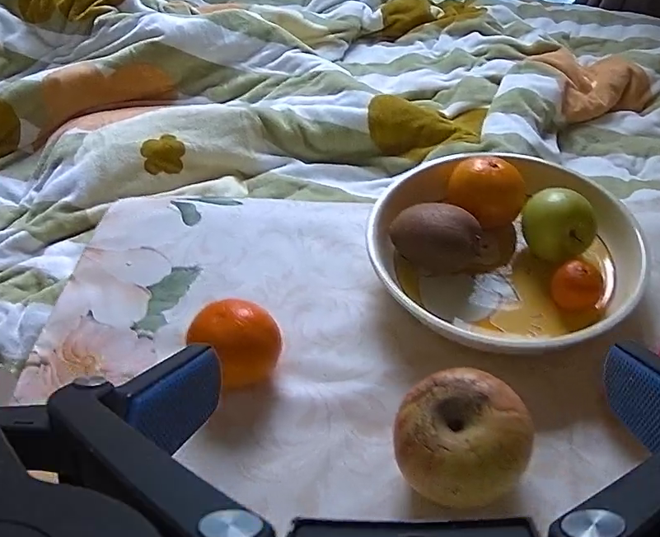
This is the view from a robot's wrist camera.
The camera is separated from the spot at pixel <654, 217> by 466 mm.
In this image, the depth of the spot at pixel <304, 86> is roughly 939 mm.
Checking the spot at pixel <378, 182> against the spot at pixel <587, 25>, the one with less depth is the spot at pixel <378, 182>.
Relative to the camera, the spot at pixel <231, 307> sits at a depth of 366 mm.
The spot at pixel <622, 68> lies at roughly 938 mm from the camera.
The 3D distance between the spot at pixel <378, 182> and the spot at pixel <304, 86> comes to 236 mm.
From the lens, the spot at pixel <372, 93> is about 868 mm away.
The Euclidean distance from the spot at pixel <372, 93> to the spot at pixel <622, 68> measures 459 mm.
